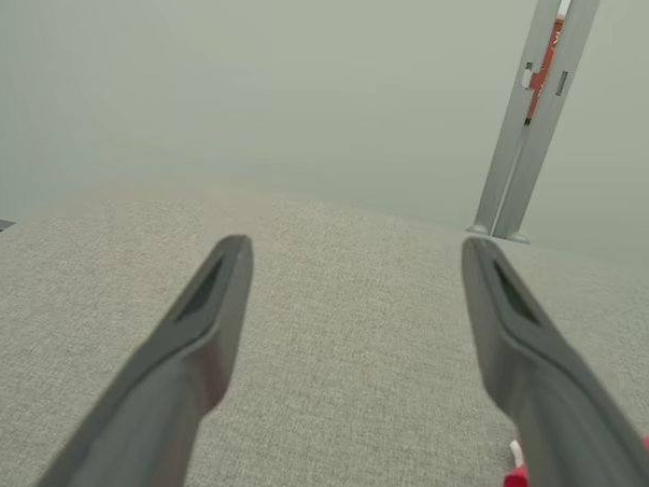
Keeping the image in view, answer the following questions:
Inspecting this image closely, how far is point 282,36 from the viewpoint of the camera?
77.6 cm

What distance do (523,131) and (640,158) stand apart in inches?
7.08

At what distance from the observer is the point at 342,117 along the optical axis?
818 mm

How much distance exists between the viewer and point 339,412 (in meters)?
0.290

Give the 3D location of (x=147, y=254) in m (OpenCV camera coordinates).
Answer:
(-0.134, 0.008, 0.405)

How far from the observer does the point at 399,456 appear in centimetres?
27.0

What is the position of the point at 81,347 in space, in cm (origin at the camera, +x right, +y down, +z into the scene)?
(-14.1, 6.0, 31.1)

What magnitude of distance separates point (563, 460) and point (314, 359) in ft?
0.856

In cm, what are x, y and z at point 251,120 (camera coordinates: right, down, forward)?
(-11.7, -19.9, 84.1)

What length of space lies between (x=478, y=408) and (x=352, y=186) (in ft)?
1.955

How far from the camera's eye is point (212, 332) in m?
0.082

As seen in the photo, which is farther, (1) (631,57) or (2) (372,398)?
(1) (631,57)

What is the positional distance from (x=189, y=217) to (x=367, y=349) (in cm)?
21.9

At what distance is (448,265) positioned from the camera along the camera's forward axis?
44.4cm

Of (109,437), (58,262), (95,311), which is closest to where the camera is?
(109,437)

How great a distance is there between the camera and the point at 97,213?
1.519 feet

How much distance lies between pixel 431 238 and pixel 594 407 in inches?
16.85

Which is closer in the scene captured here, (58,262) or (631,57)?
(58,262)

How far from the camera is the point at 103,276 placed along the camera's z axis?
1.229 ft

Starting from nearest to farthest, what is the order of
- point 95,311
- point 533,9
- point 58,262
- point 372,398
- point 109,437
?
point 109,437 < point 372,398 < point 95,311 < point 58,262 < point 533,9

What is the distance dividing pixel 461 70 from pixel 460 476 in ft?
2.085

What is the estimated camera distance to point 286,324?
1.136ft

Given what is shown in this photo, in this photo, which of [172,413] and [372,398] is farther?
[372,398]
